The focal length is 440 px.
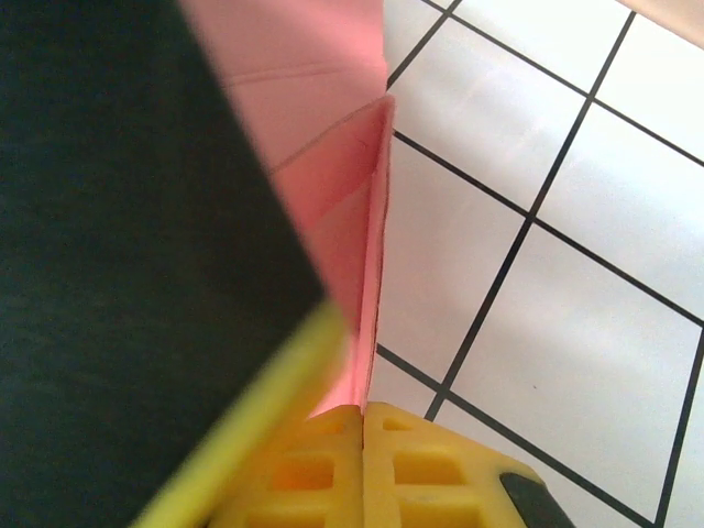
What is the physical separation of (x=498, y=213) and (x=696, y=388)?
120 millimetres

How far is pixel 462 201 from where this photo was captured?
0.214m

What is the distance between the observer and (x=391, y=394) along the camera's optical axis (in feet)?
0.569

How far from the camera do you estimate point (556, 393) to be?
18.5 cm

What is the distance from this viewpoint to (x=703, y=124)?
0.263 metres

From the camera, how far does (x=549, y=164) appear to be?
232 millimetres

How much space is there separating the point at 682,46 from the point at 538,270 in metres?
0.215

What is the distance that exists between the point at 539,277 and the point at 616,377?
55mm

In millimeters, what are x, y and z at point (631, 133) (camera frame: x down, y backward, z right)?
(-79, -251, 163)

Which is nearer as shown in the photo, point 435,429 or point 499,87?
point 435,429

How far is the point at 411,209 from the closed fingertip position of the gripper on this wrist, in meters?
0.133

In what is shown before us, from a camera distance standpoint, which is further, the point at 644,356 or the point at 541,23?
the point at 541,23

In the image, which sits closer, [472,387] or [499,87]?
[472,387]

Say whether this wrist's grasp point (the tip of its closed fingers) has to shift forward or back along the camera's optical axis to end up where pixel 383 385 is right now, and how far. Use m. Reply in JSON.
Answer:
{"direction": "forward", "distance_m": 0.081}

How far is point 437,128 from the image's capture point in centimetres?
22.8

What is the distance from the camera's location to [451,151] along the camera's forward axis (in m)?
0.224

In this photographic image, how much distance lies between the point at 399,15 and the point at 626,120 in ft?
0.483

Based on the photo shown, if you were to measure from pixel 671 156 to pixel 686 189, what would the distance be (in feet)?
0.073

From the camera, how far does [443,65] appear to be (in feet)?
0.806

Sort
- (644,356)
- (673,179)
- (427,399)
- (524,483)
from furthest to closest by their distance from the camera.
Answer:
(673,179)
(644,356)
(427,399)
(524,483)

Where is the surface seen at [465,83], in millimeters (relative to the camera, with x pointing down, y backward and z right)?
(-105, -243, 64)

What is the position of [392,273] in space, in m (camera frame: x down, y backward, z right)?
(0.002, -0.193, 0.018)

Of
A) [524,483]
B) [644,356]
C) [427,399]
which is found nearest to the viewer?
[524,483]

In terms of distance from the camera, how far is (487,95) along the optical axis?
24.3 centimetres

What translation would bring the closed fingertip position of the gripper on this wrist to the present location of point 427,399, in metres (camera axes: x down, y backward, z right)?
(0.019, -0.082, 0.029)

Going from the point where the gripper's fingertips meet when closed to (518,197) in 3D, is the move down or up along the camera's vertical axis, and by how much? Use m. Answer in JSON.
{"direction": "up", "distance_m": 0.071}

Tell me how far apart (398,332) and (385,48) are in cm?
16.1
